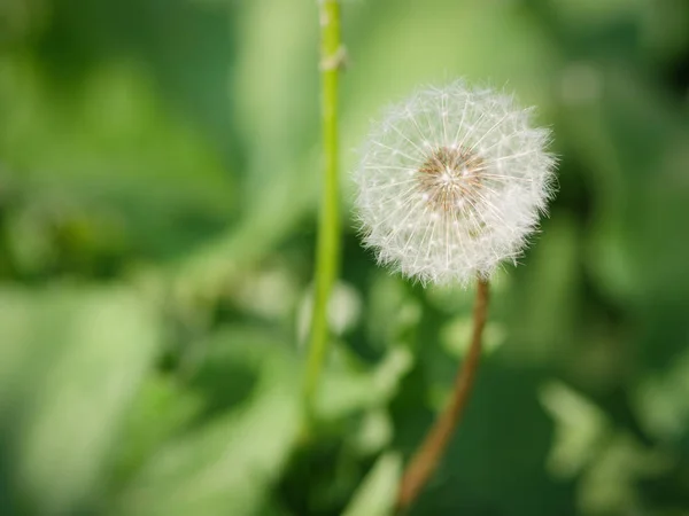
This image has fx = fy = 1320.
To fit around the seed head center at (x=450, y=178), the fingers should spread 0.5 inches.
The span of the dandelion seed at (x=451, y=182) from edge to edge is 1.7 inches.
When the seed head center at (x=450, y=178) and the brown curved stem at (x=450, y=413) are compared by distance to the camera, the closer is the seed head center.
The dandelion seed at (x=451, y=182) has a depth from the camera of 10.4 inches.
